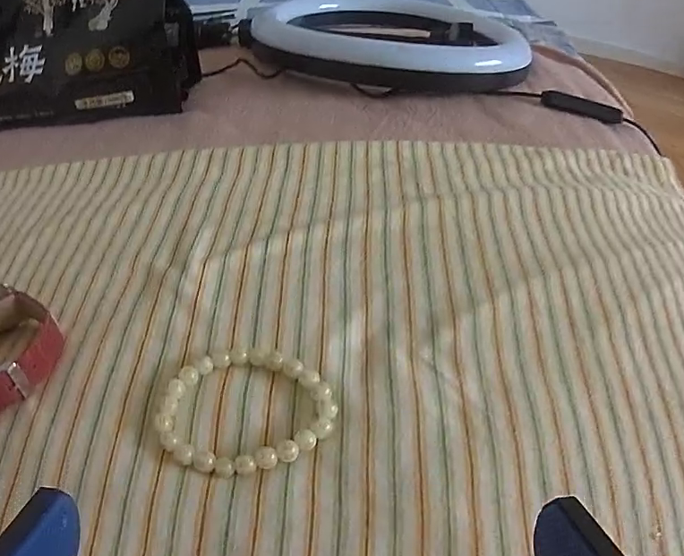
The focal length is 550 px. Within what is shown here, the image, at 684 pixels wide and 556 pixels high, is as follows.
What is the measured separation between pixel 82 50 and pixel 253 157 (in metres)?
0.167

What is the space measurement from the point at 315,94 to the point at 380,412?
0.280m

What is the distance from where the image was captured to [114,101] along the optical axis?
36.8 cm

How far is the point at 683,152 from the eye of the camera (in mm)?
1114

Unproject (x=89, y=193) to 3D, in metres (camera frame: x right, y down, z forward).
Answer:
(-0.147, -0.052, 0.299)

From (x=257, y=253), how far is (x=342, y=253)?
4.0cm

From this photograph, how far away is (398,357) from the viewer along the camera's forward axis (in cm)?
21.5

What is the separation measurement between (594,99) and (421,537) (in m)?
0.419

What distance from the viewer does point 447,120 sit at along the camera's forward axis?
374mm

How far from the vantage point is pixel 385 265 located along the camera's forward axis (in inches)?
10.04

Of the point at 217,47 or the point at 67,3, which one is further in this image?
the point at 217,47

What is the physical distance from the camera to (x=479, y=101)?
40.1 centimetres

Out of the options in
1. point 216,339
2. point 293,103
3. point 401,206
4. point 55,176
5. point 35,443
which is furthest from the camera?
point 293,103

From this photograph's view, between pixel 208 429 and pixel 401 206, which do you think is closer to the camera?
pixel 208 429

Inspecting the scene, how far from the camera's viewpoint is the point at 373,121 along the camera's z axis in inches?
14.47

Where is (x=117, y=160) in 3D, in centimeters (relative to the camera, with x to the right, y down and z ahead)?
(-13.8, -7.6, 31.9)

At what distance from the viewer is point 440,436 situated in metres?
0.190

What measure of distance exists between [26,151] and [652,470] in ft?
1.389

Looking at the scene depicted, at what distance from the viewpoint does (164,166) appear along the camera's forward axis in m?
0.316

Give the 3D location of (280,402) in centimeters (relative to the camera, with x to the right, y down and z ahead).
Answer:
(-2.3, 4.6, 20.0)

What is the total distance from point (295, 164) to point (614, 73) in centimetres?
152.5

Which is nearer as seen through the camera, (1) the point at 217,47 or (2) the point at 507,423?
(2) the point at 507,423

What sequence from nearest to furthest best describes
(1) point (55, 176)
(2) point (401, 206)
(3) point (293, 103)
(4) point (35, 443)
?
1. (4) point (35, 443)
2. (2) point (401, 206)
3. (1) point (55, 176)
4. (3) point (293, 103)
